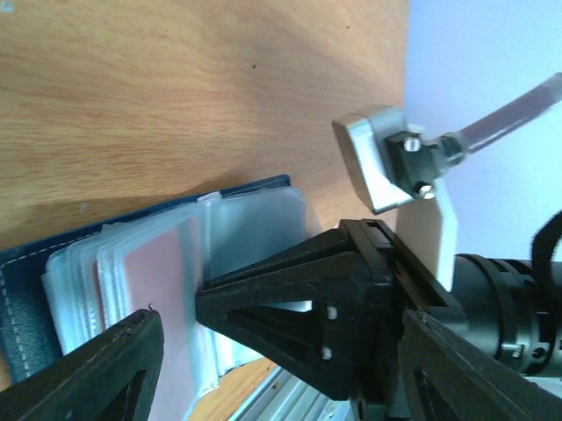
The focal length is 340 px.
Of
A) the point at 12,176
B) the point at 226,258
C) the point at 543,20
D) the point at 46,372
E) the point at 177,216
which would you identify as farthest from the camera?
the point at 543,20

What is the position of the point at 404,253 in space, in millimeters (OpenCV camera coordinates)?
(58, 21, 157)

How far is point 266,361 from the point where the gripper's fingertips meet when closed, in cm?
17.0

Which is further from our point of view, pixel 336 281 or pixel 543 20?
pixel 543 20

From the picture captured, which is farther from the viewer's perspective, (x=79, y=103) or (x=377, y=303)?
(x=377, y=303)

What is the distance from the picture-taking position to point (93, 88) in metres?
0.12

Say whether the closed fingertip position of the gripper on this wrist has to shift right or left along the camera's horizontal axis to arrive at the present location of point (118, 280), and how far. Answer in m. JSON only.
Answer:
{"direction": "left", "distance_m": 0.054}

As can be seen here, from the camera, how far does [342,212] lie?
14.72 inches

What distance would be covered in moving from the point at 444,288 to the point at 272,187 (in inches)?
4.45

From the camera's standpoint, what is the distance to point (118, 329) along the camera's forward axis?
80mm

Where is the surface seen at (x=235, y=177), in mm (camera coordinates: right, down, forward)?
(-24, -17, 196)

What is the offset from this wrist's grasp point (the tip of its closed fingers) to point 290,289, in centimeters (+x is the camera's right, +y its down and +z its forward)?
(0.4, 0.1, 4.9)

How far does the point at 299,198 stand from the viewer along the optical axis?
0.641 ft

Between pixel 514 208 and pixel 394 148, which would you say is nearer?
pixel 394 148

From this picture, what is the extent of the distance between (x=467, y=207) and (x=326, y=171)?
46.1 centimetres

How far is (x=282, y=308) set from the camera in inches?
7.11

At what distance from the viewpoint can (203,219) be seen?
161 mm

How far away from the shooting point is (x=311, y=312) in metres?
0.17

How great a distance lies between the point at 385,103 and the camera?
51.3 cm

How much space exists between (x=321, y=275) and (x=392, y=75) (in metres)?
0.49

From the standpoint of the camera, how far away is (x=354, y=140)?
0.13 m

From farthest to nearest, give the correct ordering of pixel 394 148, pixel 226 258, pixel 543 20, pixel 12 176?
pixel 543 20, pixel 226 258, pixel 394 148, pixel 12 176

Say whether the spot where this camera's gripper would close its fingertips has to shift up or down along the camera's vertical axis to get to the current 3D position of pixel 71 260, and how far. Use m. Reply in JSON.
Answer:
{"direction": "up", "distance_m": 0.018}

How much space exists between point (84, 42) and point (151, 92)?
0.03 meters

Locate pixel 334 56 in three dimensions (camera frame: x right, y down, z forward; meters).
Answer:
(0.051, -0.138, 0.312)

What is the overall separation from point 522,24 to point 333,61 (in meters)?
0.48
